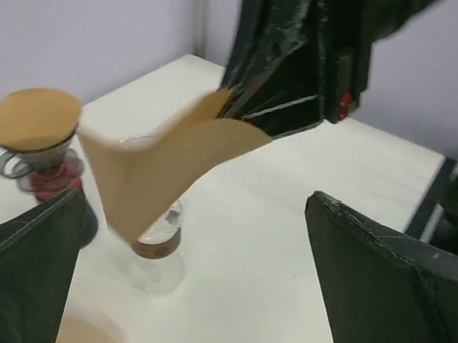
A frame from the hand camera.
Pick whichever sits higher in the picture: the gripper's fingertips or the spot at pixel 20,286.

the gripper's fingertips

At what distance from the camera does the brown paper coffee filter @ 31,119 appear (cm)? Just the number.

47.4

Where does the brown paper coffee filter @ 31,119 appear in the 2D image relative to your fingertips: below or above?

above

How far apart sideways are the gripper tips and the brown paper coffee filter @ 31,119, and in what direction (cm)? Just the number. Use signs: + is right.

-20.0

